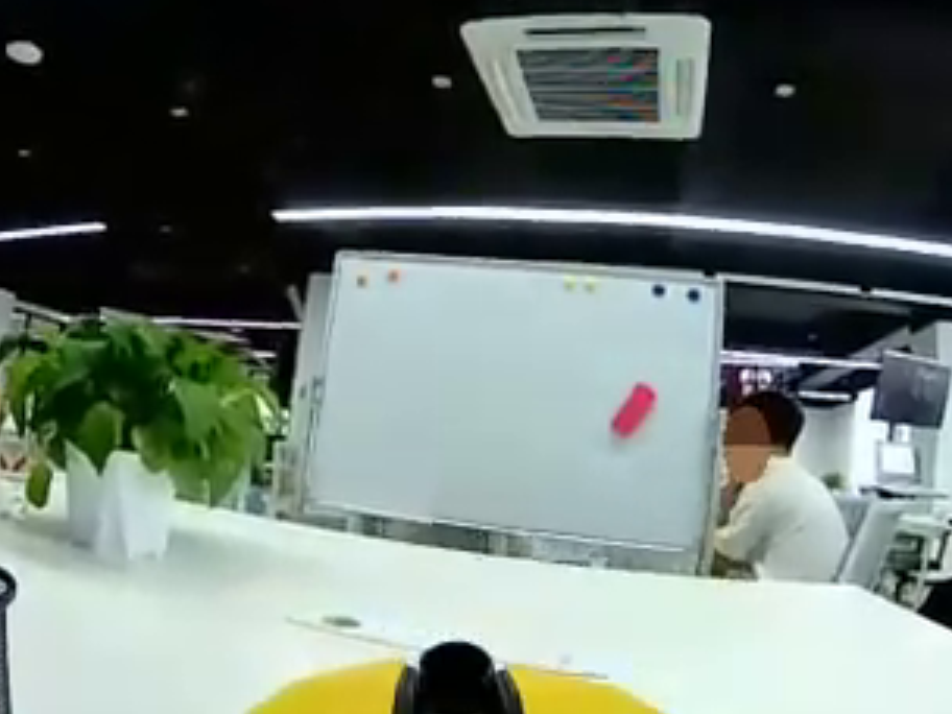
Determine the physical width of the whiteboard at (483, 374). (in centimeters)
58.8 cm wide.
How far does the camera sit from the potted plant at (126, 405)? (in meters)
0.682 m from the camera.
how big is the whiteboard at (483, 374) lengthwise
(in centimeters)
I'd say 89.5 cm.
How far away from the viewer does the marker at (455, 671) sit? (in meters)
Looks like 0.110 m.
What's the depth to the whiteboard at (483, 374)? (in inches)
Maybe 57.1 in.
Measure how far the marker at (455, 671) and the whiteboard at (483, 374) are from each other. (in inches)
Around 53.0 in, point to point.
